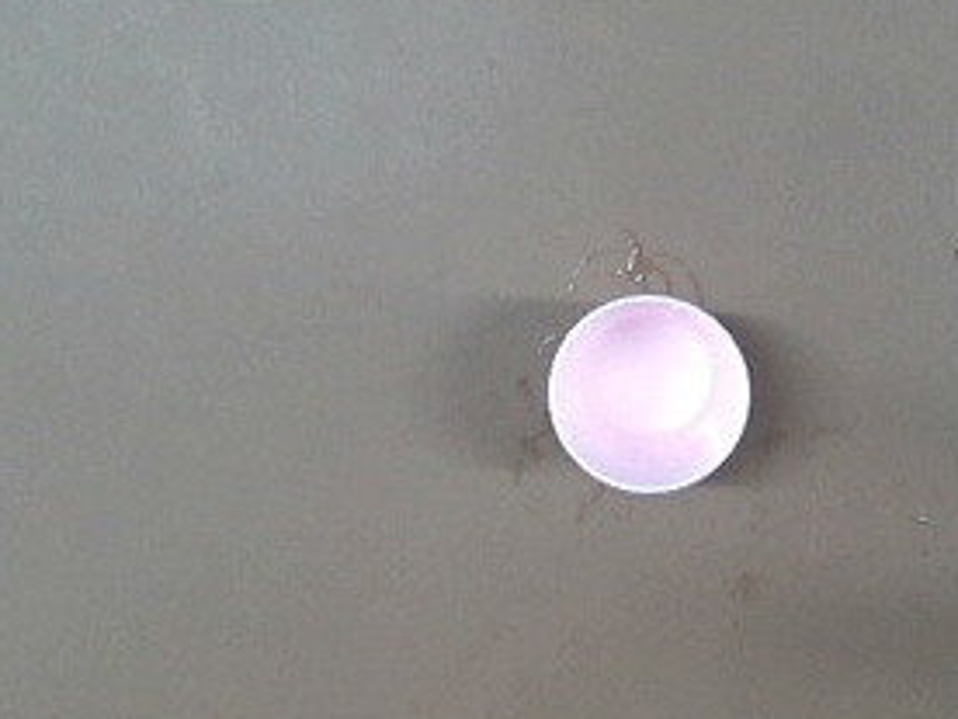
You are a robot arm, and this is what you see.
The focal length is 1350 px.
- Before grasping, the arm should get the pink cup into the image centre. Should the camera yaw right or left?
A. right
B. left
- A. right
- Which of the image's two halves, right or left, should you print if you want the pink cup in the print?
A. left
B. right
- B. right
